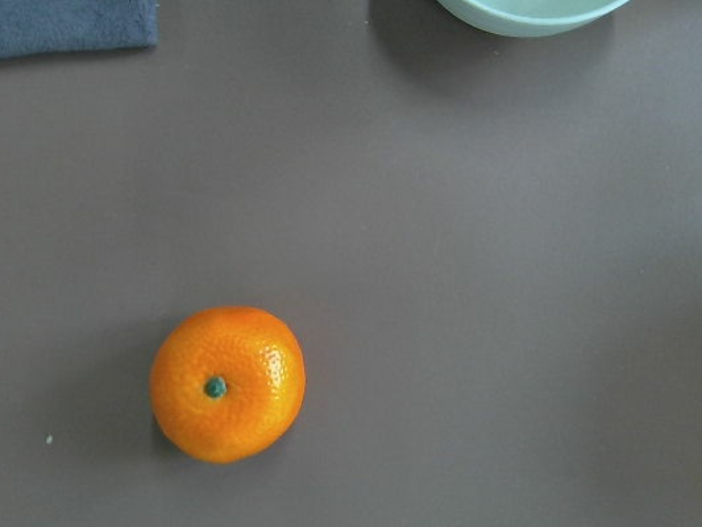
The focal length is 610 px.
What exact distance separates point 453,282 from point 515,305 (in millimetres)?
35

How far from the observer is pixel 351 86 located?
1.091 ft

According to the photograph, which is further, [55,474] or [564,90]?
[564,90]

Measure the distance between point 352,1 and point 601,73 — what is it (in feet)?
0.47

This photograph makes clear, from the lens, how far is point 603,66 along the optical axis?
33.8cm

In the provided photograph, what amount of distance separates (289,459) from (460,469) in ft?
0.29

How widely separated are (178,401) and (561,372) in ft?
0.64

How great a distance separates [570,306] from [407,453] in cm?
11.6

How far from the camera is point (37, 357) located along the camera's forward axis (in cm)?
31.6

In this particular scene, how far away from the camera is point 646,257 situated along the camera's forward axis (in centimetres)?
33.1

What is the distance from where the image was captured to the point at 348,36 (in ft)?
1.10

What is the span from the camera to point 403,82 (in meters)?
0.33

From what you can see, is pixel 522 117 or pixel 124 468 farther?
pixel 522 117

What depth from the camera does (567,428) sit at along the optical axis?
0.32 m

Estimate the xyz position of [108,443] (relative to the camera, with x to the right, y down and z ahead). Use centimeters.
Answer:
(-12.5, 9.3, 31.4)

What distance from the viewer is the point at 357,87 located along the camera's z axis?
33.3 centimetres

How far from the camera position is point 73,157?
325mm

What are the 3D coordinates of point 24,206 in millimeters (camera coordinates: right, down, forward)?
(-176, -31, 322)

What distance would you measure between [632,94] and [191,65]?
0.24m

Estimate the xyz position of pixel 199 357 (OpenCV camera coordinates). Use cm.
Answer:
(-6.6, 4.1, 26.6)
